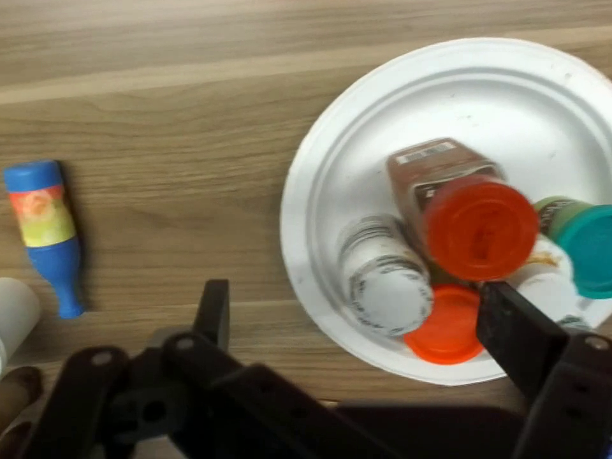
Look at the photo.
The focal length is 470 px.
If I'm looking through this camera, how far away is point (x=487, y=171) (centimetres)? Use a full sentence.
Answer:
In this image, the depth of point (x=487, y=171) is roughly 21.4 cm.
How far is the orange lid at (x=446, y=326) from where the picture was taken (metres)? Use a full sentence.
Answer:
In this image, the depth of the orange lid at (x=446, y=326) is roughly 0.276 m.
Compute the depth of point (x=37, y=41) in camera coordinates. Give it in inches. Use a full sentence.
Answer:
Point (x=37, y=41) is at a depth of 10.8 in.
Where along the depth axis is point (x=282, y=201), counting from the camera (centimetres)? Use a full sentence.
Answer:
Point (x=282, y=201) sits 28.6 cm from the camera.
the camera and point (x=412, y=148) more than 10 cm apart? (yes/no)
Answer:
Yes
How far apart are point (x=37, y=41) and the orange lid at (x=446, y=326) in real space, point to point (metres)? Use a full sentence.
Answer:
Point (x=37, y=41) and the orange lid at (x=446, y=326) sit about 0.299 m from each other.
